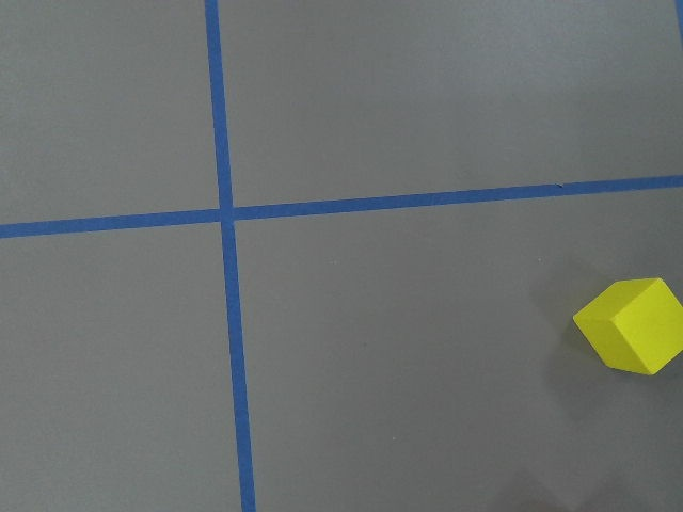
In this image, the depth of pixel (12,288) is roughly 36 cm.
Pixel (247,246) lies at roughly 37 cm from the camera.
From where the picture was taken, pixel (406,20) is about 40 cm away.
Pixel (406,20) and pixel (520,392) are 31 cm apart.
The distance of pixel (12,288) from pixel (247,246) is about 17 cm.
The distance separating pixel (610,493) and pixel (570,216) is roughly 22 cm.
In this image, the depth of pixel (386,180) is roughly 39 cm.
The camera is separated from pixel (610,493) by 38 cm.
